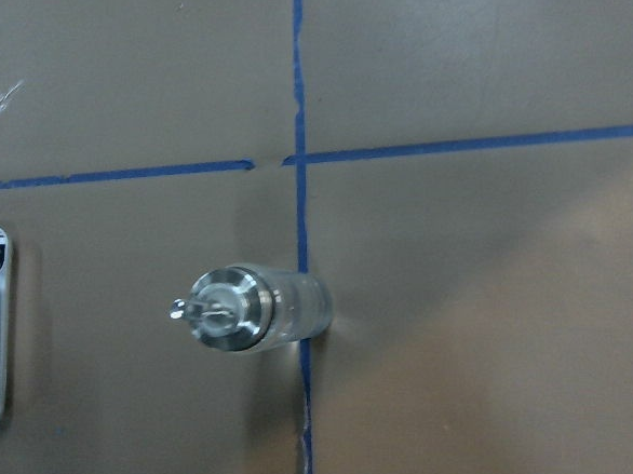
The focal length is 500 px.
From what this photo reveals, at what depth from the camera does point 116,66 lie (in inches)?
21.13

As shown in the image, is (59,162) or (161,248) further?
(59,162)

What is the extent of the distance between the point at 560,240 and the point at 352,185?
184 mm

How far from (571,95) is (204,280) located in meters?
0.34

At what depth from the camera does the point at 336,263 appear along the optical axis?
460mm

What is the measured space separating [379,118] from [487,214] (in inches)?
5.19

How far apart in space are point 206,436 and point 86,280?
0.660ft

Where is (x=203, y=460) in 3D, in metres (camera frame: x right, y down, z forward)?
(-0.105, 0.209, 0.471)

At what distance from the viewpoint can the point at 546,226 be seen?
42.2 cm

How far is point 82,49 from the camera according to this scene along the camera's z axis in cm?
54.9

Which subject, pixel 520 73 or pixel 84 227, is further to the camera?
pixel 84 227

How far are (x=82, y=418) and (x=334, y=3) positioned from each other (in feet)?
1.58

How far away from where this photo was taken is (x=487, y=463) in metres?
0.41

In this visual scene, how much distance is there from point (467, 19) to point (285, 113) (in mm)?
189

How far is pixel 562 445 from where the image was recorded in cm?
40.3

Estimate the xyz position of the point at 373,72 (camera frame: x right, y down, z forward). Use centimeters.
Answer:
(5.4, -15.5, 47.0)

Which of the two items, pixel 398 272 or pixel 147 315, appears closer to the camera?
pixel 398 272

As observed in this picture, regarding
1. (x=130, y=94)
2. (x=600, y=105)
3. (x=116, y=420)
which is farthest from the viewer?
(x=130, y=94)

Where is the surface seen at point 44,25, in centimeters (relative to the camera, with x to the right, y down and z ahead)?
(-30.8, -24.1, 56.5)

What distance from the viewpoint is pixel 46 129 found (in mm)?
549

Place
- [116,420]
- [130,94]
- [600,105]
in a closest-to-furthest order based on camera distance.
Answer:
[600,105] < [116,420] < [130,94]

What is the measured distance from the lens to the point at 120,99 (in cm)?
53.1

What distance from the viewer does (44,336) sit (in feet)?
1.72
